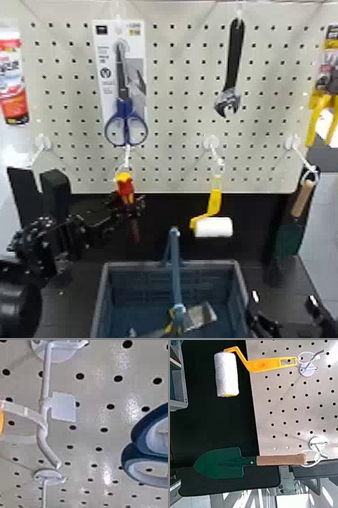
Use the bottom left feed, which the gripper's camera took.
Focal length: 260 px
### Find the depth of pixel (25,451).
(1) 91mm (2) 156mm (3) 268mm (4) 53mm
3

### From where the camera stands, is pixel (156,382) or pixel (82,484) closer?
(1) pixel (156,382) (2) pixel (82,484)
1

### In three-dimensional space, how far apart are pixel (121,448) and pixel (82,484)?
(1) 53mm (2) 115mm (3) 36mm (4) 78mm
4

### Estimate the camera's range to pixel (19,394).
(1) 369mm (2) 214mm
2

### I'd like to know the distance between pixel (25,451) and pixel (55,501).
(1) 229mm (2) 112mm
2

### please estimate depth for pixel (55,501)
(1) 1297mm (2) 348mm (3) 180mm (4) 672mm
2

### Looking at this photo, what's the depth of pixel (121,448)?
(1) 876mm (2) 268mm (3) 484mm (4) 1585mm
2

